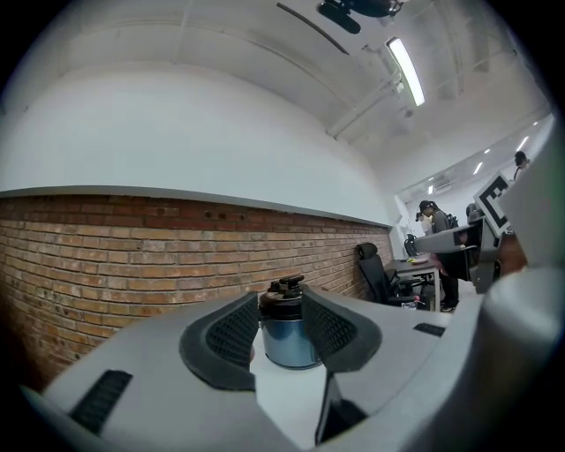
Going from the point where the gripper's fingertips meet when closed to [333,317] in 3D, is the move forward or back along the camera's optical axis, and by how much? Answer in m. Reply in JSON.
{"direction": "back", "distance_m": 0.042}

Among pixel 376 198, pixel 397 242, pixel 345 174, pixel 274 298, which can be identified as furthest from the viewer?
pixel 397 242

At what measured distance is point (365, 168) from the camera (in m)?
2.27

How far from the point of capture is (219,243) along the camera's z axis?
0.66m

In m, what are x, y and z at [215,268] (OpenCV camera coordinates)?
(-0.311, 0.215, 0.606)

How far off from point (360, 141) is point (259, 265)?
311.7 centimetres

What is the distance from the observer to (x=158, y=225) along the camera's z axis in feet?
1.69

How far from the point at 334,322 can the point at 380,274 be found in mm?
1579

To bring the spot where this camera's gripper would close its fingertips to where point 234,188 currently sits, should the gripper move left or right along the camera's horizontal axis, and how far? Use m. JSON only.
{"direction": "left", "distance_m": 0.234}

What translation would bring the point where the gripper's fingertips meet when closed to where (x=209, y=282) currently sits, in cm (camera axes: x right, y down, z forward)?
(-34.0, 21.8, 46.0)

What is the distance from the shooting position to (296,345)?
294 millimetres

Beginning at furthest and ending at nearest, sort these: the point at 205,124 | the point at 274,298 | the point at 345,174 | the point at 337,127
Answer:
1. the point at 337,127
2. the point at 345,174
3. the point at 205,124
4. the point at 274,298

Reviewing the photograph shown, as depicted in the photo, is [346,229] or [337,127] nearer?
[346,229]

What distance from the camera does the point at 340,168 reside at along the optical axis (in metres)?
1.49

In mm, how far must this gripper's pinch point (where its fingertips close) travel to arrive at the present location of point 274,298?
316

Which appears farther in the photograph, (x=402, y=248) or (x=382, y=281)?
(x=402, y=248)

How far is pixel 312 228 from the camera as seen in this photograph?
106.7cm

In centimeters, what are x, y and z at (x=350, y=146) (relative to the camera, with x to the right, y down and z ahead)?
(145.5, -161.1, 229.6)

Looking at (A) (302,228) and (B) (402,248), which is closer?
(A) (302,228)

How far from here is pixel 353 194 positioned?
144.5 centimetres

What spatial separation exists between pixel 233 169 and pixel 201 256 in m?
0.48

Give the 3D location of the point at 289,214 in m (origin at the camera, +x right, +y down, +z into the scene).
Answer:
(0.073, -0.082, 0.975)

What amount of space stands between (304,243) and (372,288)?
84.8cm

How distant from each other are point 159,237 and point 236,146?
657mm

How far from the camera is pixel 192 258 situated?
56.2 centimetres

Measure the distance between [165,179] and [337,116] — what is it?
8.412ft

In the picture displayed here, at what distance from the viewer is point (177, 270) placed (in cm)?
51.0
